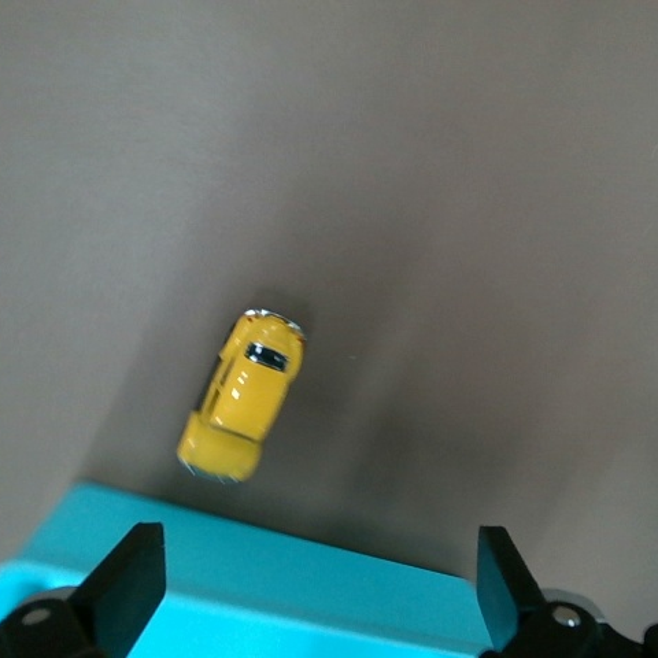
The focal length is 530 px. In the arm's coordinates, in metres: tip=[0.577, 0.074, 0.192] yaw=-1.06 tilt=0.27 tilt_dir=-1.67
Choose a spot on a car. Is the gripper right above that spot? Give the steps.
Car: at (259, 359)
Spot straight below the gripper: (282, 388)
Offset right in the picture ≈ -0.011 m
Offset up in the picture ≈ 0.019 m
Picture right, in the arm's axes = (cos(yaw), sin(yaw)) = (cos(-1.06), sin(-1.06)) = (0.489, -0.872)
Picture up, in the arm's axes = (-sin(yaw), cos(yaw)) = (0.872, 0.489)
Move = offset right · picture right + offset up · picture up = -0.011 · (0.489, -0.872) + 0.019 · (0.872, 0.489) = (0.011, 0.019) m
New position = tip + move = (0.577, 0.074) + (0.011, 0.019) = (0.588, 0.093) m
Distance to move = √(0.011² + 0.019²) = 0.022 m
Lined up (within 0.02 m)? 0.022 ≥ 0.02, so no
